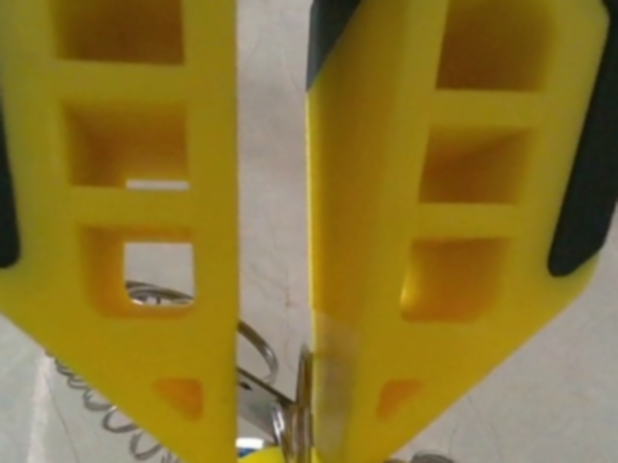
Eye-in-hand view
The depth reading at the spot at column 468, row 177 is 65 mm.
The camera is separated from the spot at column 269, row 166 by 353 mm.
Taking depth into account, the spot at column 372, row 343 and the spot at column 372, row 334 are 1 mm apart.
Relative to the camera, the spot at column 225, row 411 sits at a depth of 61 mm.
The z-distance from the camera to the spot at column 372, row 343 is 62 mm.
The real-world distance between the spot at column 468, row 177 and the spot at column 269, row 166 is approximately 293 mm.
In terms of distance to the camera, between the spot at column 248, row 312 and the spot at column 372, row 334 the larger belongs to the spot at column 248, row 312.
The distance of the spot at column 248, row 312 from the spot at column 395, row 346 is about 246 mm.
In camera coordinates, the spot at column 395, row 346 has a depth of 63 mm.
